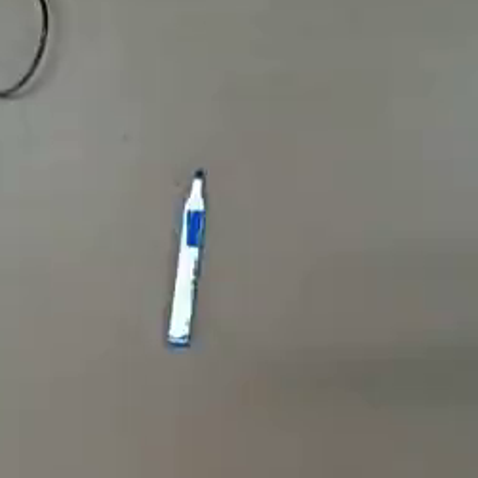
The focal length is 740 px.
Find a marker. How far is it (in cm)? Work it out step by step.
Pixel: (185, 261)
Opposite edges: (178, 347), (200, 169)
Apparent span = sqrt((200 - 178)^2 + (347 - 169)^2) = 179 px
Real span: about 13.9 cm
Depth = focal length * real span / apparent span = 740 * 13.9 / 179 = 57.5 cm
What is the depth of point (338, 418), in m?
0.59
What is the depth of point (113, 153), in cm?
56.7
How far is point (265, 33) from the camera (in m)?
0.55
